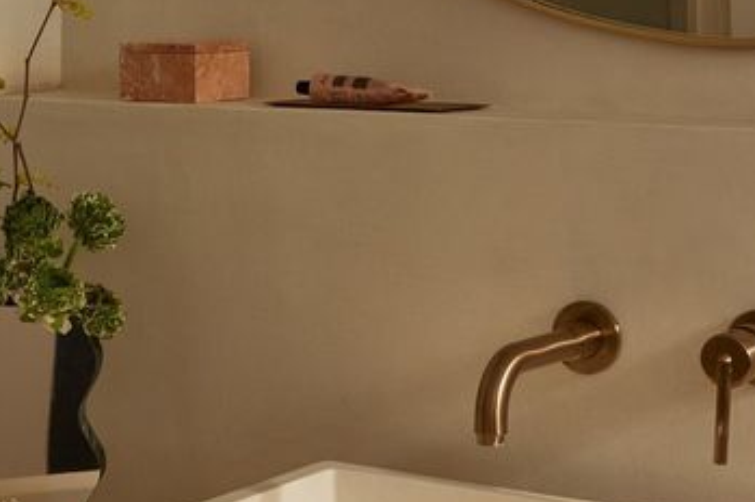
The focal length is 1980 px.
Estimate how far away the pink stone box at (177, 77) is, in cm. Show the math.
Opposite edges: (118, 73), (251, 73)
Real span ≈ 13.8 cm
Span in the image = 251 - 118 = 133 px
Distance from the camera = focal length · real span / span in the image = 1980 · 13.8 / 133 = 205.4 cm
